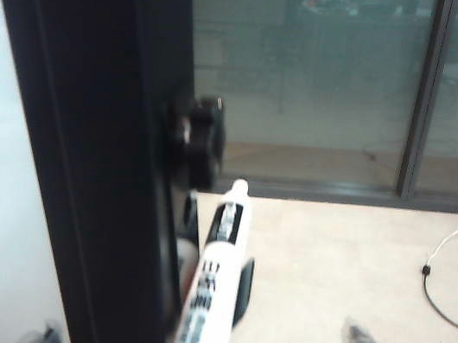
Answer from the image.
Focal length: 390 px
Euclidean distance to the black knob located at (199, 140) from fingertips: 0.047 m
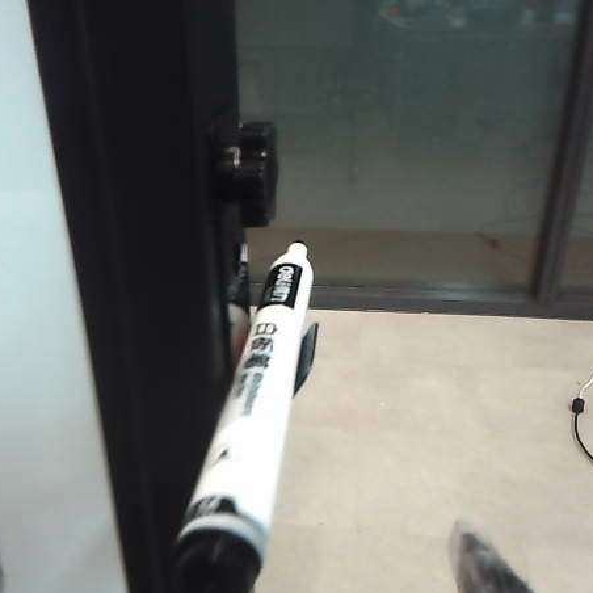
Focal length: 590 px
Euclidean distance to the pen located at (255, 407) from fingertips: 0.035 m
